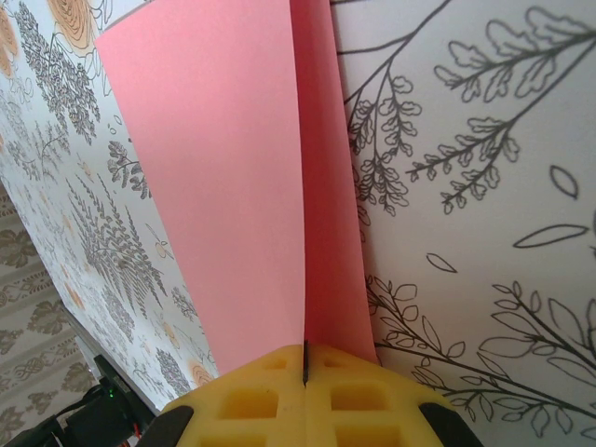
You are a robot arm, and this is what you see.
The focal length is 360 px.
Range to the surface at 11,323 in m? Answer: approx. 0.616 meters
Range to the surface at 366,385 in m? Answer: approx. 0.070 meters
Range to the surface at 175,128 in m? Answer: approx. 0.110 meters
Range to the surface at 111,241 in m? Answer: approx. 0.220 meters
